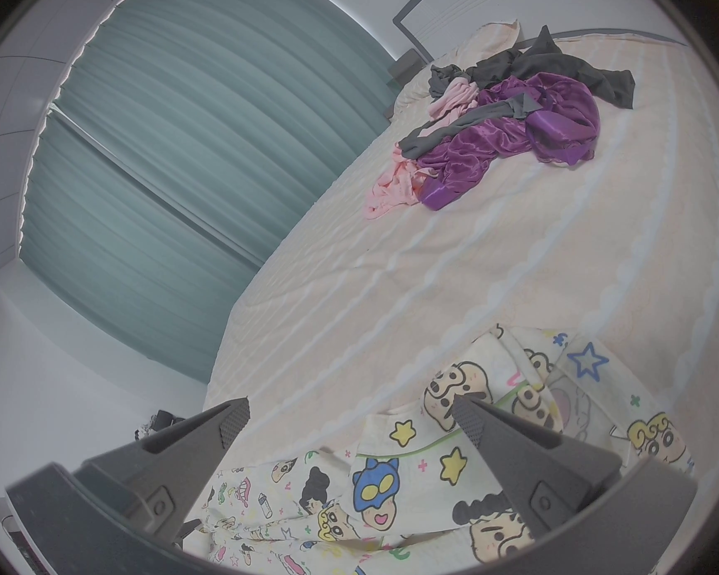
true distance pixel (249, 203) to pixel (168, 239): 69.7 cm
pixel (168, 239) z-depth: 121.5 cm
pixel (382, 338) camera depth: 24.7 cm
